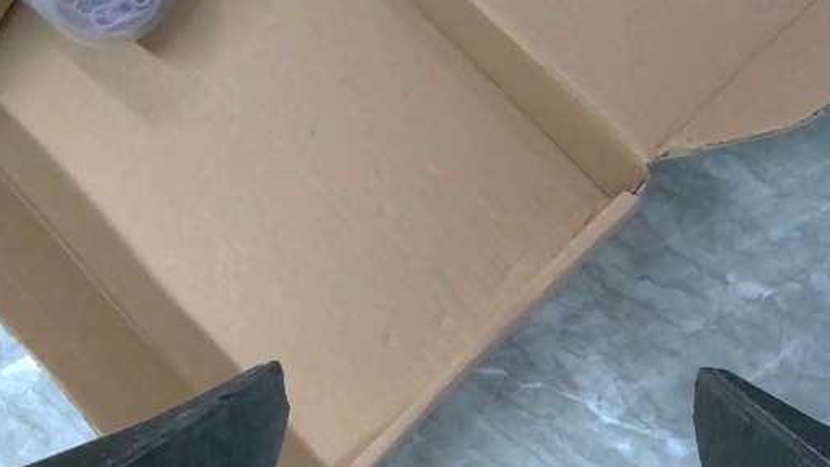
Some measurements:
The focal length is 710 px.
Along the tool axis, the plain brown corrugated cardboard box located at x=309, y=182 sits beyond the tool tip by 139 mm.
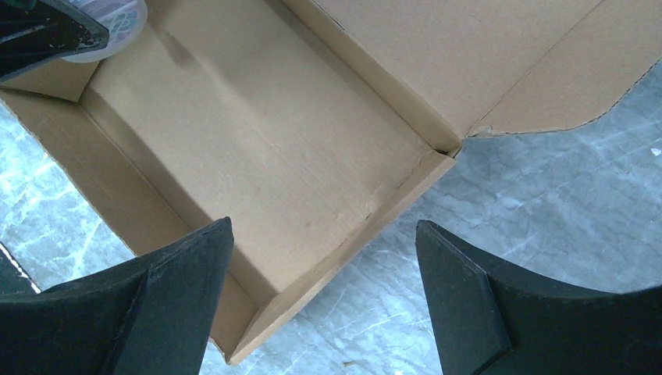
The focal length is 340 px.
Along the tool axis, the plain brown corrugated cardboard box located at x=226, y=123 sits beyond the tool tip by 121 mm.
